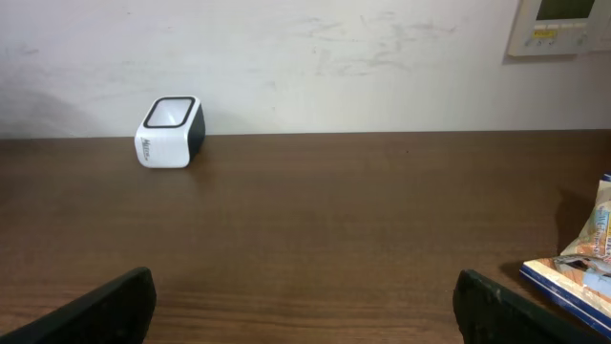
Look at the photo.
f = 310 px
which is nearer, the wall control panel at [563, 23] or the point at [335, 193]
Weighing the wall control panel at [563, 23] against the point at [335, 193] for camera distance, the nearer is the point at [335, 193].
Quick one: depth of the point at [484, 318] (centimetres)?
The distance from the camera to the point at [484, 318] comes out to 7.9 cm.
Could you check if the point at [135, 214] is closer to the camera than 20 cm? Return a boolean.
false
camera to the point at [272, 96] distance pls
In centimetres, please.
In this image, the depth of the point at [272, 96] is roughly 60.6 cm.
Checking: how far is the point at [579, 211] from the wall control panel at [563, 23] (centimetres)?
The actual distance between the point at [579, 211] and the wall control panel at [563, 23] is close to 33.1 cm.
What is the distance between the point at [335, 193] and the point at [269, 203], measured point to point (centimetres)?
The distance separating the point at [335, 193] and the point at [269, 203] is roughly 9.3 cm.
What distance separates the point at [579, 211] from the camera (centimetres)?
The range from the camera to the point at [579, 211] is 38.2 cm.
